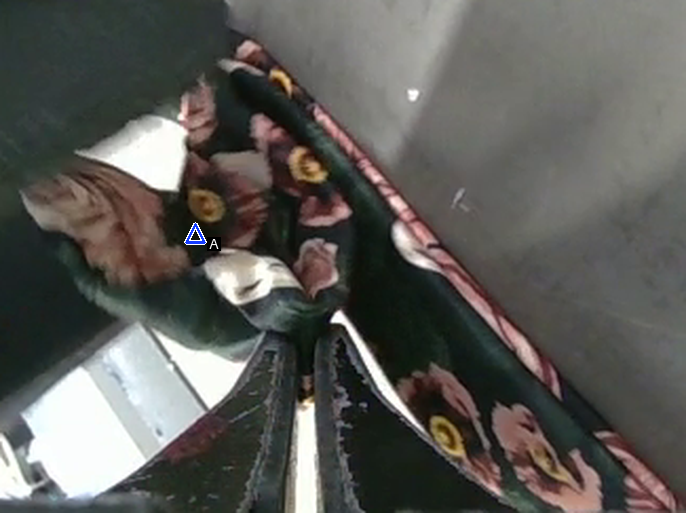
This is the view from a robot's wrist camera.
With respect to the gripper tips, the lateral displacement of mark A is 1.9 centimetres to the left.
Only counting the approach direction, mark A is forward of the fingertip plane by 0.8 centimetres.
